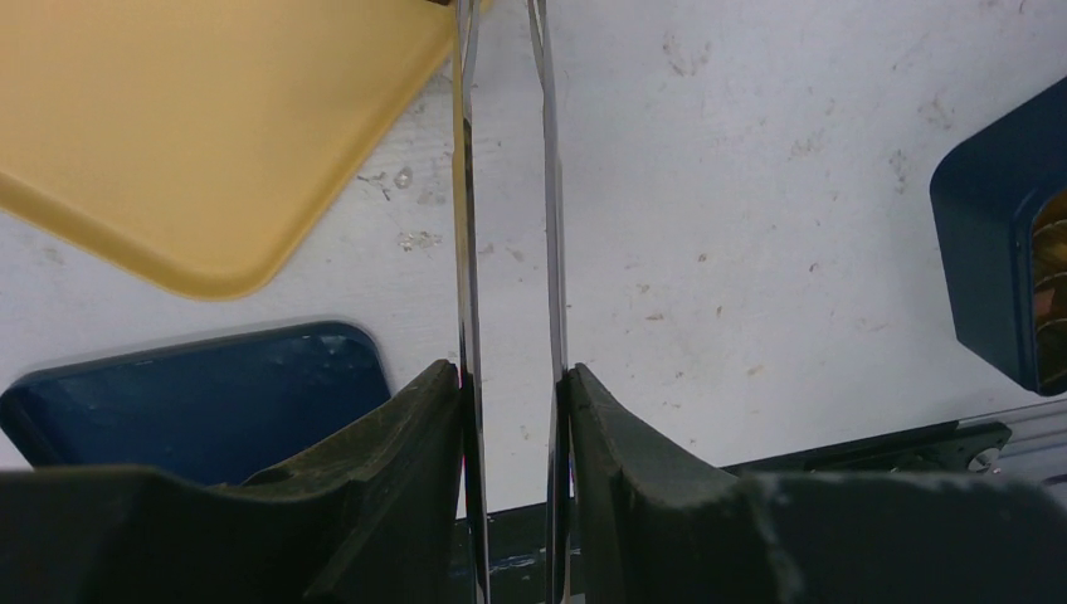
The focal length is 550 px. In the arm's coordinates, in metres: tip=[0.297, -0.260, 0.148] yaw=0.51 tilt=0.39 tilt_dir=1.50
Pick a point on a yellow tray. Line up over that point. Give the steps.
Yellow tray: pixel (198, 112)
Spot straight below the gripper: (462, 200)
Gap right in the picture ≈ -0.104 m
Gap up in the picture ≈ 0.046 m
Picture right, in the arm's axes = (cos(yaw), sin(yaw)) = (cos(0.51), sin(0.51)) = (0.873, 0.488)
Picture up, in the arm's axes = (-sin(yaw), cos(yaw)) = (-0.488, 0.873)
Move = gap right × picture right + gap up × picture up = -0.104 × (0.873, 0.488) + 0.046 × (-0.488, 0.873) = (-0.113, -0.011) m
New position = tip + move = (0.297, -0.260) + (-0.113, -0.011) = (0.184, -0.271) m
Length of the move = √((-0.113)² + (-0.011)²) = 0.114 m
Lined up to begin with (within 0.02 m)? 0.114 ≥ 0.02, so no
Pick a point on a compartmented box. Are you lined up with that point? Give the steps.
Compartmented box: pixel (998, 185)
Spot straight below the gripper: (462, 200)
Gap right in the picture ≈ 0.273 m
Gap up in the picture ≈ 0.000 m
Picture right, in the arm's axes = (cos(yaw), sin(yaw)) = (cos(0.51), sin(0.51)) = (0.873, 0.488)
Picture up, in the arm's axes = (-sin(yaw), cos(yaw)) = (-0.488, 0.873)
Move = gap right × picture right + gap up × picture up = 0.273 × (0.873, 0.488) + 0.000 × (-0.488, 0.873) = (0.238, 0.133) m
New position = tip + move = (0.297, -0.260) + (0.238, 0.133) = (0.535, -0.127) m
Length of the move = √(0.238² + 0.133²) = 0.273 m
Lined up (within 0.02 m)? 0.273 ≥ 0.02, so no
